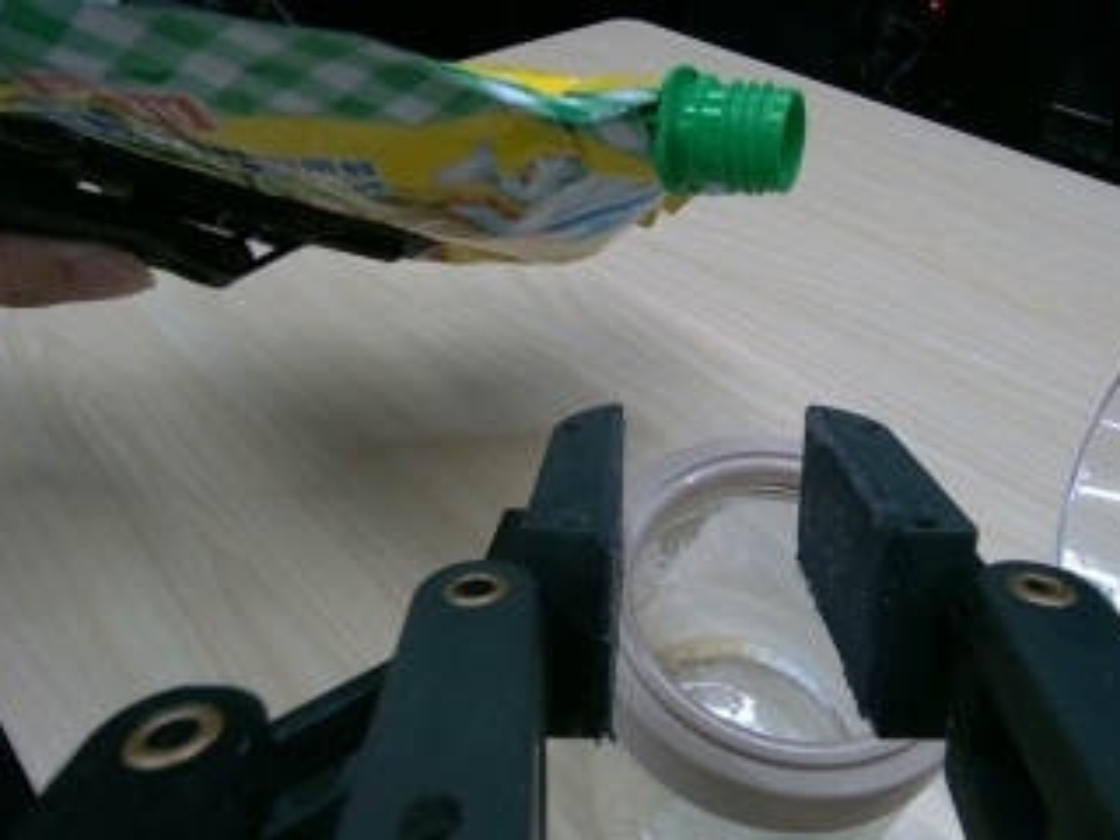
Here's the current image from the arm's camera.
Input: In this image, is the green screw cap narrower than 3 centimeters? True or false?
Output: True.
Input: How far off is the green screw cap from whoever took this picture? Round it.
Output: Around 12 centimeters.
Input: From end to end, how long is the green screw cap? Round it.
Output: Around 2 centimeters.
